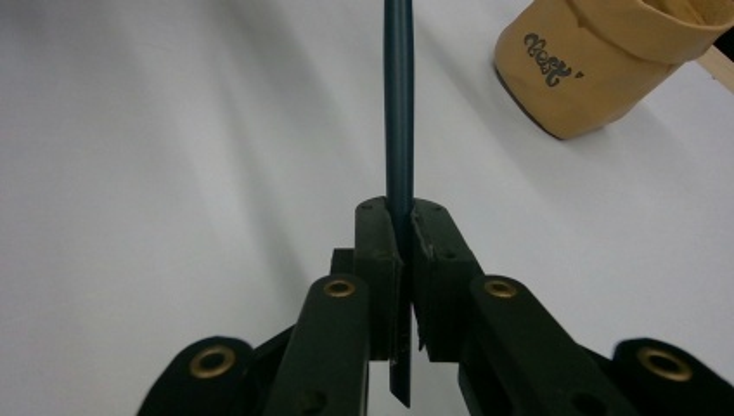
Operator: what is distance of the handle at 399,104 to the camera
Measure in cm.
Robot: 8.0
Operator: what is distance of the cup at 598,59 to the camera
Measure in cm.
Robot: 17.5
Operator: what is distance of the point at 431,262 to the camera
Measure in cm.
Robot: 7.2
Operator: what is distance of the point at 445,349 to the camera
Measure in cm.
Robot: 7.7
